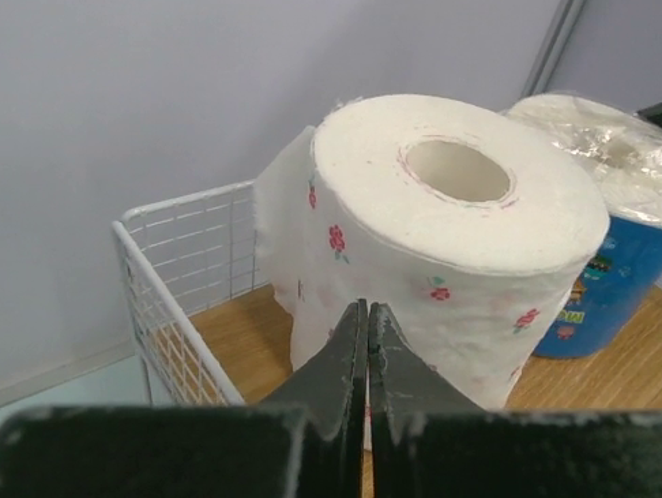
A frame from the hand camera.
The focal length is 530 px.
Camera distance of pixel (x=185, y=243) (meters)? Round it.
About 0.68 m.
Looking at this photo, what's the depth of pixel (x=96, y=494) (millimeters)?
Approximately 32 mm.
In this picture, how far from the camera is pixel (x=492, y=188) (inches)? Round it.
The camera is 8 in from pixel (x=492, y=188).
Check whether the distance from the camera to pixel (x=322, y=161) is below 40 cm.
yep
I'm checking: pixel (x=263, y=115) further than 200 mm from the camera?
yep
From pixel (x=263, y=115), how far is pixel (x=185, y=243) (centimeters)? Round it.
Roughly 19 cm.
